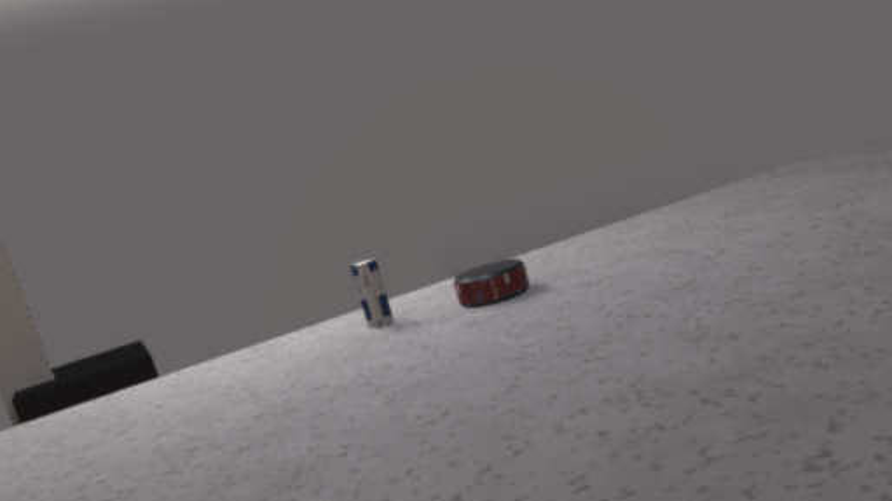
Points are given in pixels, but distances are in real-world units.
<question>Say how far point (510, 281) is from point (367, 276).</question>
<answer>around 17.0 cm</answer>
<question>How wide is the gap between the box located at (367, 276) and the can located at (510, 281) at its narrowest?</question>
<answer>around 8.3 cm</answer>
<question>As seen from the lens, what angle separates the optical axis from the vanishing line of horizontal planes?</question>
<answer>around 7°</answer>
